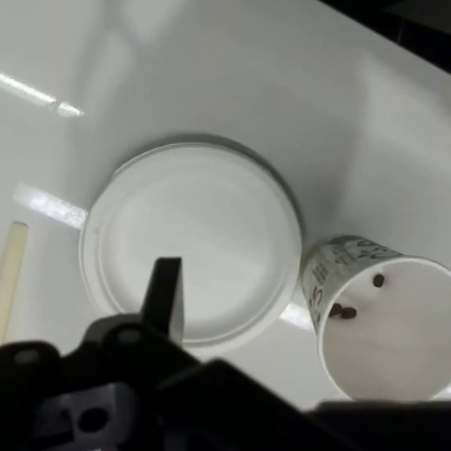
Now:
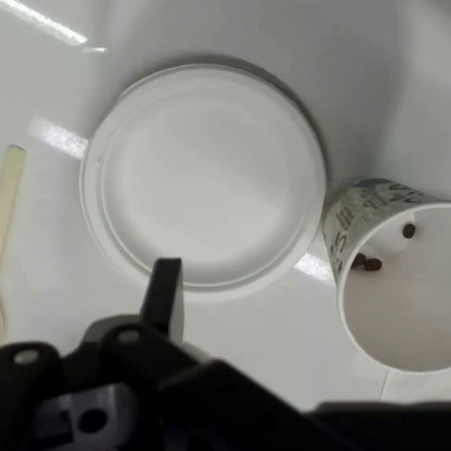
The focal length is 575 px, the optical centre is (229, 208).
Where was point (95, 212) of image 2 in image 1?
[94, 278]
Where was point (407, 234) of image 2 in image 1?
[377, 283]
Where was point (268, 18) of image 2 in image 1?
[243, 100]
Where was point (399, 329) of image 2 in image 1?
[375, 371]
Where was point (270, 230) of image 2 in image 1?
[254, 287]
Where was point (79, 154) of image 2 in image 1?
[78, 226]
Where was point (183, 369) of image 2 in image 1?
on the gripper
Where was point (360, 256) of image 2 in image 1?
[336, 305]
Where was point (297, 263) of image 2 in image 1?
[281, 315]
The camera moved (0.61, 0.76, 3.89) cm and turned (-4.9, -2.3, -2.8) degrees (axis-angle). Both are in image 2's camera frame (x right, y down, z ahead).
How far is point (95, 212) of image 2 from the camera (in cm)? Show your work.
Match in image 1: (94, 278)
Lens distortion: small
Without the rotation = (94, 278) rotated by (4.9, 2.3, 2.8) degrees = (117, 222)
Disparity in x = 117 − 95 = 22 px
Pixels from centre = 117 − 229 = -112 px
Depth = (focal length × move right − pixels from centre × move ahead) ÷ disparity = (575 × 0.61 − (-112) × 3.89) ÷ 22 = (350.75 − (-435.68)) ÷ 22 = 786.43 ÷ 22 = 35.7 cm
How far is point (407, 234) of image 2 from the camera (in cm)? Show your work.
Match in image 1: (377, 283)
Lens distortion: small
Without the rotation = (377, 283) rotated by (4.9, 2.3, 2.8) degrees = (398, 242)
Disparity in x = 398 − 407 = -9 px, too small to triangulate
Estimated depth ≈ 37.5 cm
